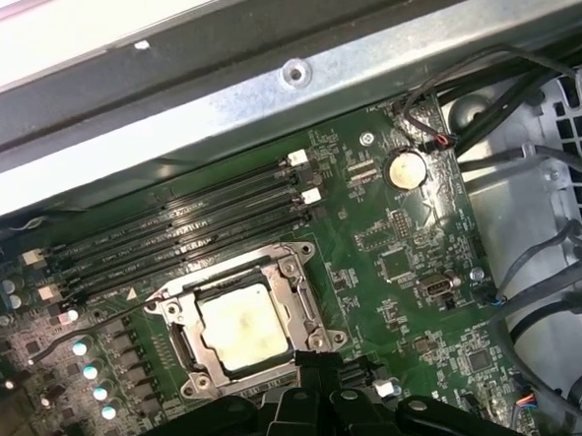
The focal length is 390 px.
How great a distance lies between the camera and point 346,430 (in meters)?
0.096

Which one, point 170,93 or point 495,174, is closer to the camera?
point 170,93

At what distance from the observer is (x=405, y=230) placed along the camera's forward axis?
0.731 feet

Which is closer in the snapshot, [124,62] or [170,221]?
[124,62]

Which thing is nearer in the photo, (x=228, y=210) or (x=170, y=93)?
(x=170, y=93)

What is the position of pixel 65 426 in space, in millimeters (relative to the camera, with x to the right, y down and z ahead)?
(-136, 126, 233)

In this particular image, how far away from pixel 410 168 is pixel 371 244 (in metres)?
0.048

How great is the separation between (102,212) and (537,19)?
8.46 inches

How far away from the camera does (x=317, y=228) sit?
0.222 meters

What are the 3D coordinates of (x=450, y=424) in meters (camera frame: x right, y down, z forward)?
(0.041, 0.053, 0.099)

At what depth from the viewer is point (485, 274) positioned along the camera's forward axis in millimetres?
226

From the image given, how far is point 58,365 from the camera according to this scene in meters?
0.230

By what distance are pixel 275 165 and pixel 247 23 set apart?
0.149 m

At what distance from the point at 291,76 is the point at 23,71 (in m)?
0.228

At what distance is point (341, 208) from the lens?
22.1 centimetres

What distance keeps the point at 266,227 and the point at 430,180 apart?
0.097 metres

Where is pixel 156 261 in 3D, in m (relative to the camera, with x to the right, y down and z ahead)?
(-0.077, 0.025, 0.222)

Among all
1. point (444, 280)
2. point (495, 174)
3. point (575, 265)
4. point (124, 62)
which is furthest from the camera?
point (495, 174)

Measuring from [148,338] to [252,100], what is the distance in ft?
0.655

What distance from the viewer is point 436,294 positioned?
0.213m

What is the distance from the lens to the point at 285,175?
0.214 metres

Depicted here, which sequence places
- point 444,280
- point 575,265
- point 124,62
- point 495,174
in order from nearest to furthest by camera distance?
point 124,62
point 575,265
point 444,280
point 495,174

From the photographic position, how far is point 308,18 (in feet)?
0.212
